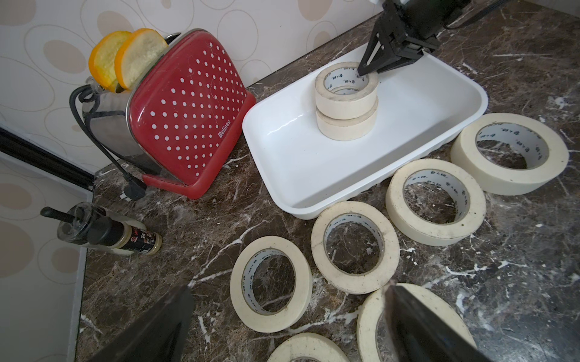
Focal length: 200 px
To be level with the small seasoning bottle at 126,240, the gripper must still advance 7.6in.
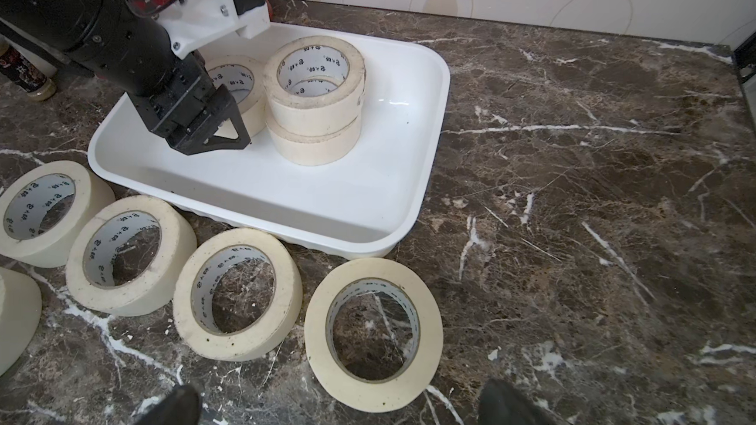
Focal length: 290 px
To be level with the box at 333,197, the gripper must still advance 10.2in.
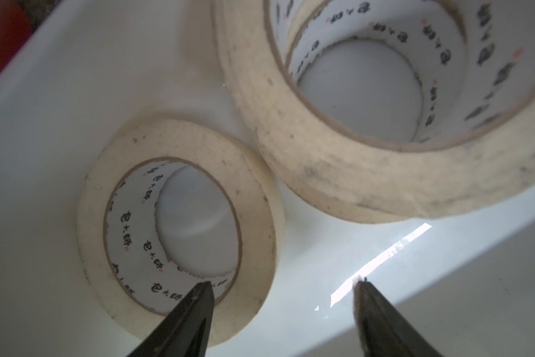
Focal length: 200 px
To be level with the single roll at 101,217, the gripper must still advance 1.0in.
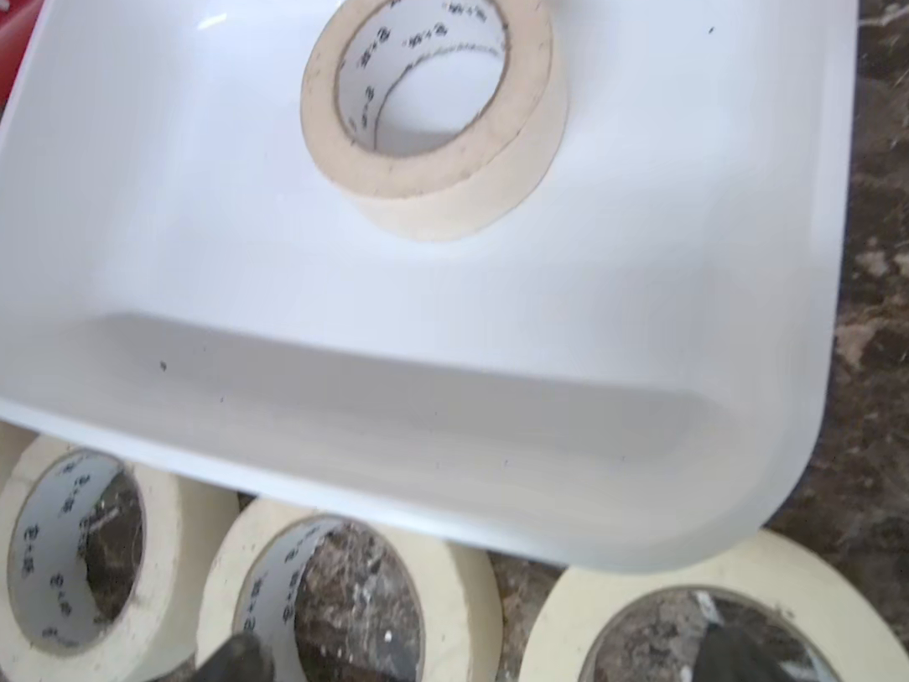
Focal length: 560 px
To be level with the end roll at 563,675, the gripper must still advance 2.0in.
